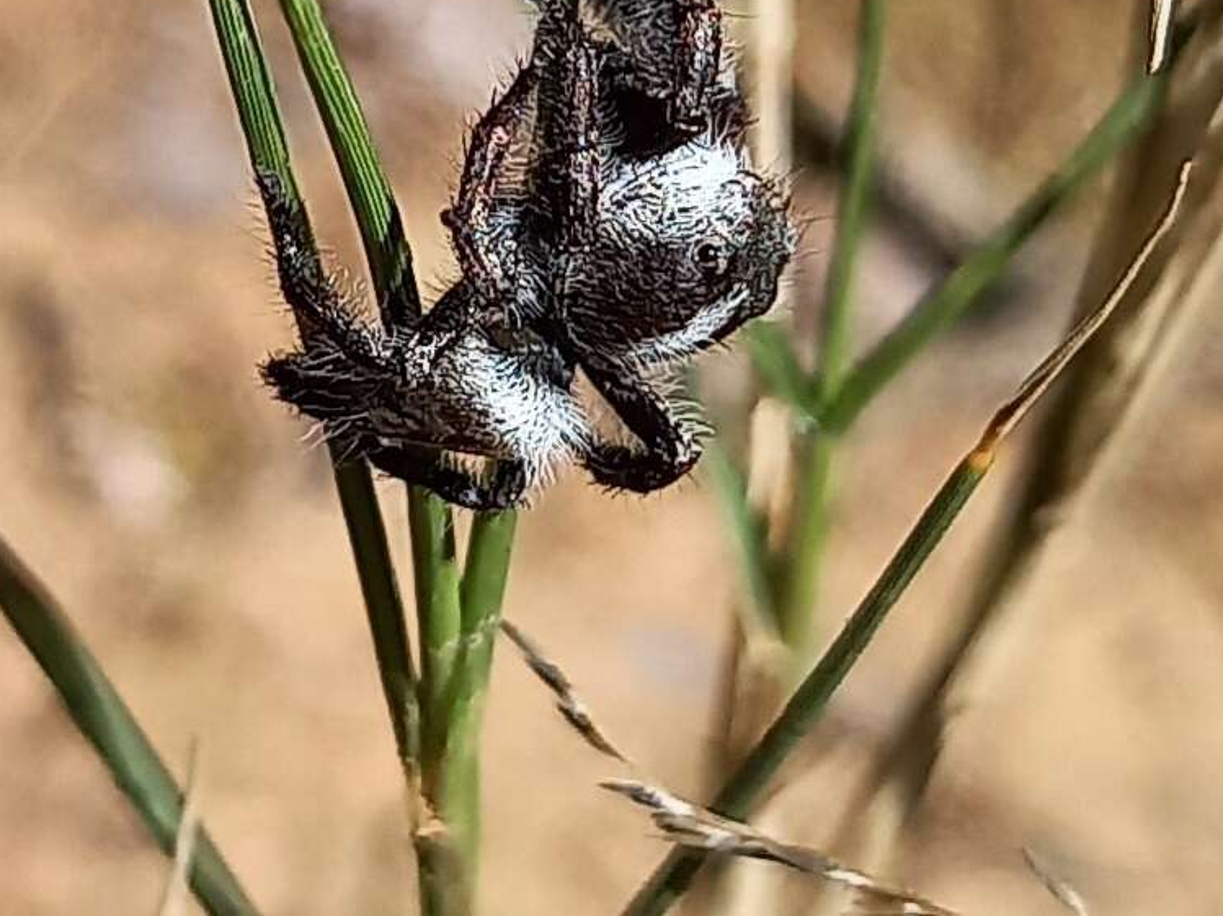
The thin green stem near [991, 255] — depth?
Roughly 68 millimetres.
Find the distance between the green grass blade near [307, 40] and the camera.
Roughly 54 millimetres.
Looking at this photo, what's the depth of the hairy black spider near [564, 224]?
Roughly 66 millimetres.
